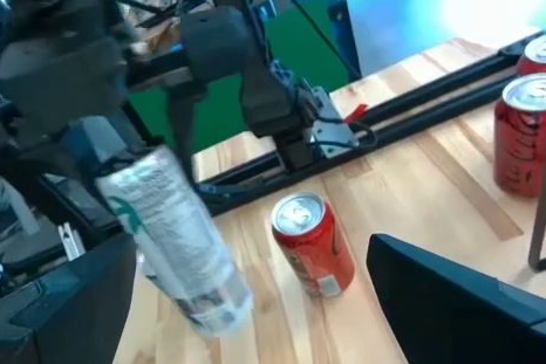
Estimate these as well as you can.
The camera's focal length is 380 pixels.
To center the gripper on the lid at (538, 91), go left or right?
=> Right.
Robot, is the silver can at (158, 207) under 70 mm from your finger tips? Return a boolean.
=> False
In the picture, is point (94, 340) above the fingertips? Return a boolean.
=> False.
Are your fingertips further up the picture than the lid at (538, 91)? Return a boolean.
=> False.
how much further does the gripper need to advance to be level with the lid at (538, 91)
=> Around 10.3 in.
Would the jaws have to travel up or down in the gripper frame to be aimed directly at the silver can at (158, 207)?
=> Down.
